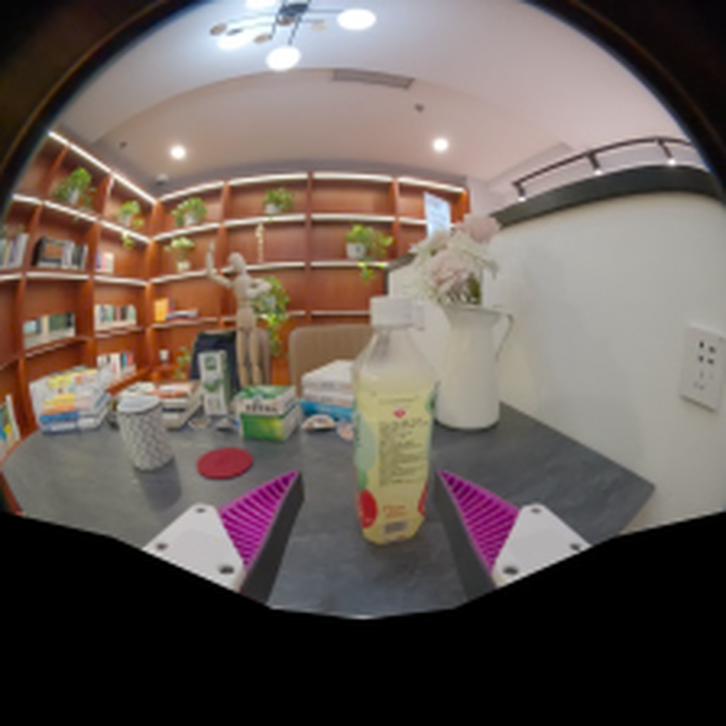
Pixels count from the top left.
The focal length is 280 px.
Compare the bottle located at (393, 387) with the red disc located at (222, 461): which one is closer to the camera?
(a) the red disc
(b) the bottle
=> b
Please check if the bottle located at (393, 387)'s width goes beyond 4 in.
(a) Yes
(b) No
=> b
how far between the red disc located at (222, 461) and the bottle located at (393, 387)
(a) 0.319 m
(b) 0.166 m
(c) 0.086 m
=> a
